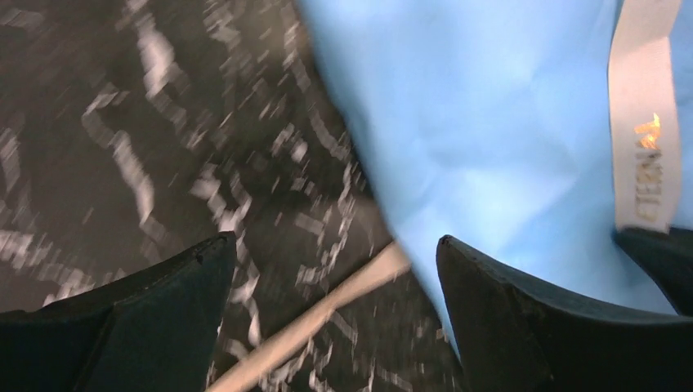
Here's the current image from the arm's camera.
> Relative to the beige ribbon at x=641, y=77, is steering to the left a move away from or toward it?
away from
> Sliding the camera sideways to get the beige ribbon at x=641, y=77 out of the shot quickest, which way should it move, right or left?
left
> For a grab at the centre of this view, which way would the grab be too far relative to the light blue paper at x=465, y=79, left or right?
left
